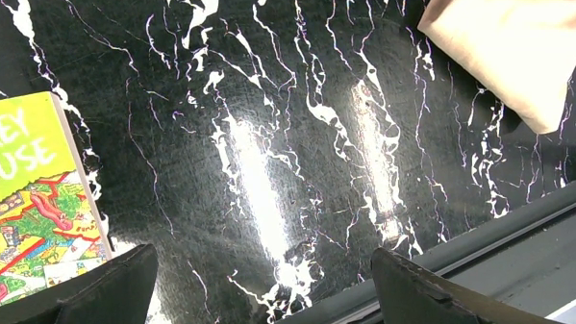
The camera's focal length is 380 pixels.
Tell me whether the green picture book or the tan cloth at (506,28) is closer to the end effector's fingertips. -> The green picture book is nearest.
